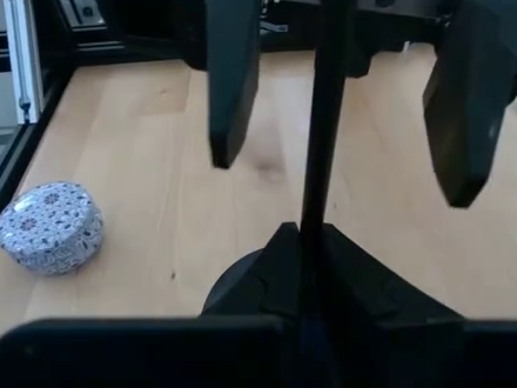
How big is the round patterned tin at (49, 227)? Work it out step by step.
Real size ≈ 6.4 cm
Edges: (26, 192), (76, 267)
Apparent size = sqrt((76 - 26)^2 + (267 - 192)^2) = 90 px
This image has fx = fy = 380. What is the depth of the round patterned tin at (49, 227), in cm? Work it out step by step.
Depth = focal length * real size / apparent size = 380 * 6.4 / 90 = 27.0 cm
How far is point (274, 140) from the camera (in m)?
0.361
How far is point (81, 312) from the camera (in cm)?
24.9
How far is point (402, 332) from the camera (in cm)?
5.1
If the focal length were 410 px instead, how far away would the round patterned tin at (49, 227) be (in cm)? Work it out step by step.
Depth = focal length * real size / apparent size = 410 * 6.4 / 90 = 29.2 cm
